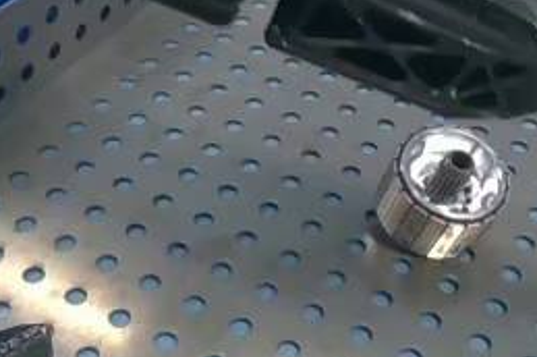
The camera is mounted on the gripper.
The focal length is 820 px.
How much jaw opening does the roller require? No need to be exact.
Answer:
35 millimetres.
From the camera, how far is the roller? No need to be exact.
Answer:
255 millimetres.
